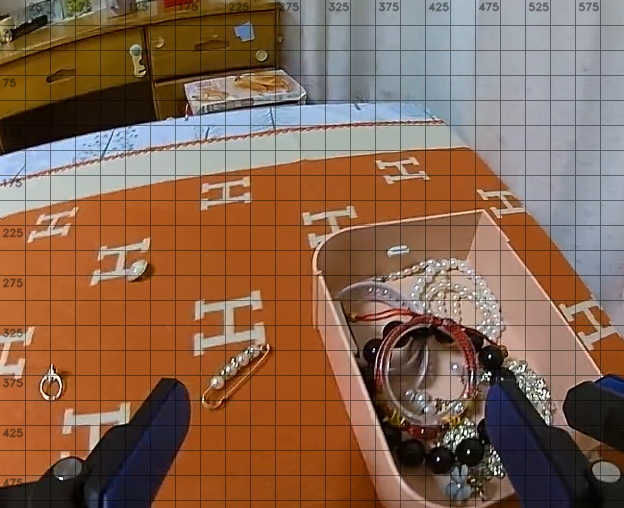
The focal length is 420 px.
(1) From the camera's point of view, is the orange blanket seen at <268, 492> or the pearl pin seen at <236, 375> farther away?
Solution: the pearl pin
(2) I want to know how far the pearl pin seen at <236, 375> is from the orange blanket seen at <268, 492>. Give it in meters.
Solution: 0.07 m
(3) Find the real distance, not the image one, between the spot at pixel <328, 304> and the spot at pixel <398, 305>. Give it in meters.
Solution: 0.07 m
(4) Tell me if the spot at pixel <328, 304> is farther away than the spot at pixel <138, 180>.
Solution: no
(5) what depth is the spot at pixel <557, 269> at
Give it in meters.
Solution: 0.30 m
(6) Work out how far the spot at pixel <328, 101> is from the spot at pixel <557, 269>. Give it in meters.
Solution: 0.64 m
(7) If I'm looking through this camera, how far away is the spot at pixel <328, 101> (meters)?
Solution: 0.82 m
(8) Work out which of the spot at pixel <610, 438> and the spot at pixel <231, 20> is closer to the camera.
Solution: the spot at pixel <610, 438>
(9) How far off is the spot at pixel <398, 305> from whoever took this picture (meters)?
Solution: 0.26 m
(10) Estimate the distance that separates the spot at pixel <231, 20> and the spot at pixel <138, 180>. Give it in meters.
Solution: 0.75 m
